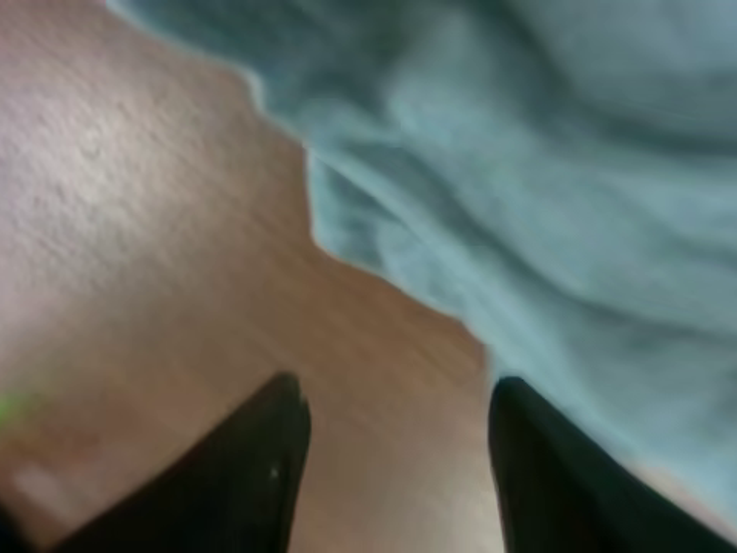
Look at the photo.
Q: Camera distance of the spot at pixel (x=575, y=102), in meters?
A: About 0.126 meters from the camera.
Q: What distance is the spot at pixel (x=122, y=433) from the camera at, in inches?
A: 9.0 inches from the camera.
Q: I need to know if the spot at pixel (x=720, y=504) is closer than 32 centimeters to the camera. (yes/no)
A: yes
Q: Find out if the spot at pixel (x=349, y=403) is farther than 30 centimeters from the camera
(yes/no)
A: no
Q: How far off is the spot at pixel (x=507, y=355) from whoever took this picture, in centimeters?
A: I'd estimate 15.4 centimeters.
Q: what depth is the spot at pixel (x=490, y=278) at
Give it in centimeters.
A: Somewhere near 14.8 centimeters.
